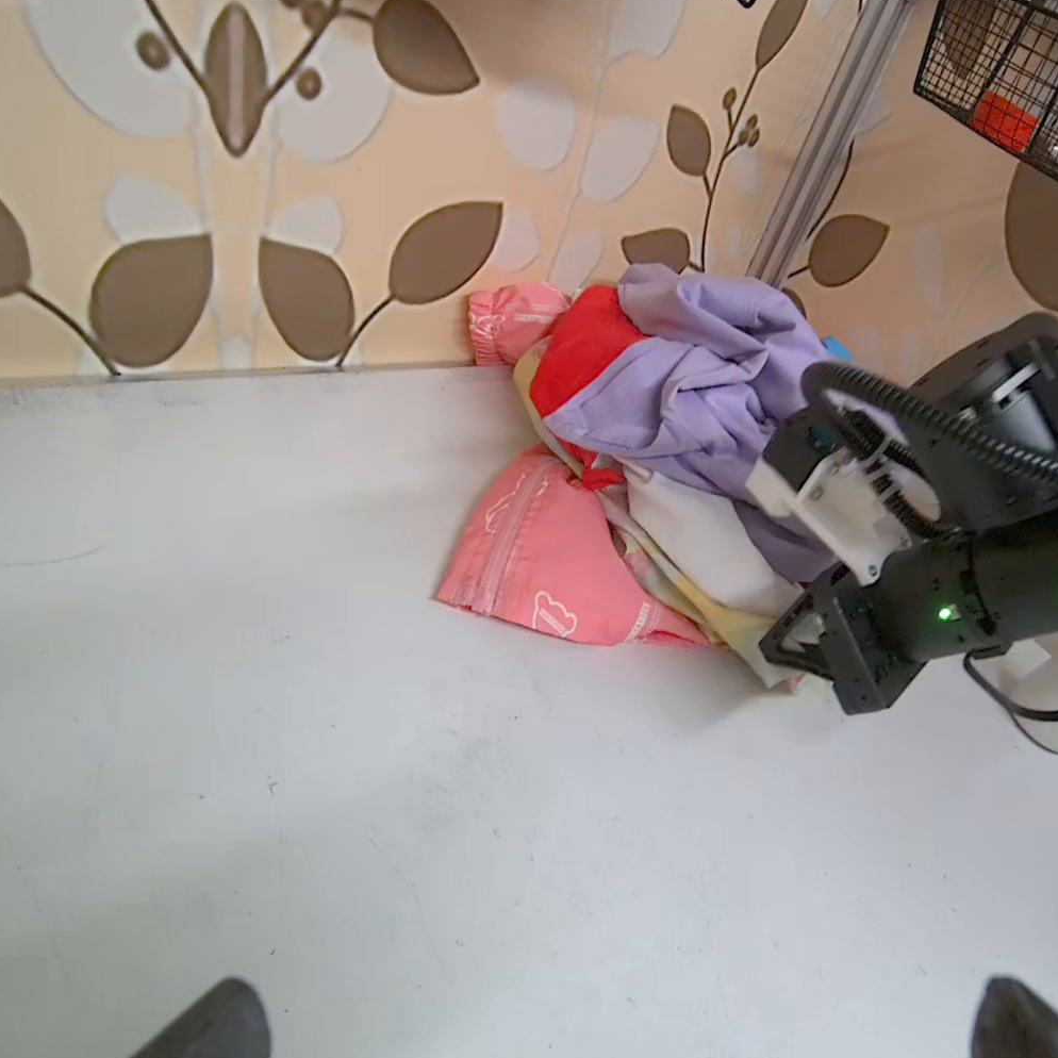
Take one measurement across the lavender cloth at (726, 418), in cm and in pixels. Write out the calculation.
Physical span ≈ 14.5 cm
Opposite edges: (687, 483), (795, 308)
Apparent span = √((795 - 687)² + (483 - 308)²) = 206 px
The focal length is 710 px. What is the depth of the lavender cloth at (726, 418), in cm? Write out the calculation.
Depth = focal length × physical span / apparent span = 710 × 14.5 / 206 = 50.0 cm
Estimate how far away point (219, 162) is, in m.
0.457
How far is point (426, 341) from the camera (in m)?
0.641
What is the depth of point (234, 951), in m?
0.286
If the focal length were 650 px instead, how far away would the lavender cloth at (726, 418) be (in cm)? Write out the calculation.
Depth = focal length × physical span / apparent span = 650 × 14.5 / 206 = 45.8 cm
